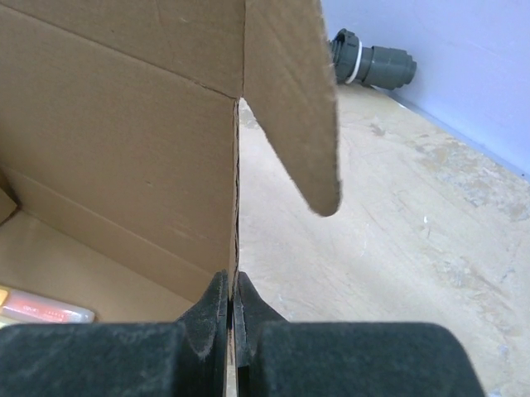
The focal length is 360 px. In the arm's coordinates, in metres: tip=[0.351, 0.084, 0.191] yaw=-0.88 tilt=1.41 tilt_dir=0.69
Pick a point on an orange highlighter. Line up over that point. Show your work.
Orange highlighter: pixel (23, 306)
Going straight down, the gripper lands at: (224, 357)
Gap right in the picture ≈ -0.165 m
Gap up in the picture ≈ 0.034 m
Picture right, in the arm's axes = (cos(yaw), sin(yaw)) = (cos(-0.88), sin(-0.88)) = (0.637, -0.771)
Picture up, in the arm's axes = (-sin(yaw), cos(yaw)) = (0.771, 0.637)
Move = gap right × picture right + gap up × picture up = -0.165 × (0.637, -0.771) + 0.034 × (0.771, 0.637) = (-0.079, 0.149) m
Goal = tip + move = (0.351, 0.084) + (-0.079, 0.149) = (0.272, 0.233) m
Distance to move = √((-0.079)² + 0.149²) = 0.169 m
Lined up before moving (within 0.02 m)? 0.169 ≥ 0.02, so no
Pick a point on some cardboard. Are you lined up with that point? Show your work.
Cardboard: pixel (69, 95)
Going straight down, the gripper lands at: (224, 357)
Gap right in the picture ≈ -0.078 m
Gap up in the picture ≈ 0.076 m
Picture right, in the arm's axes = (cos(yaw), sin(yaw)) = (cos(-0.88), sin(-0.88)) = (0.637, -0.771)
Picture up, in the arm's axes = (-sin(yaw), cos(yaw)) = (0.771, 0.637)
Move = gap right × picture right + gap up × picture up = -0.078 × (0.637, -0.771) + 0.076 × (0.771, 0.637) = (0.009, 0.109) m
Goal = tip + move = (0.351, 0.084) + (0.009, 0.109) = (0.360, 0.193) m
Distance to move = √(0.009² + 0.109²) = 0.109 m
Lined up (within 0.02 m)? 0.109 ≥ 0.02, so no
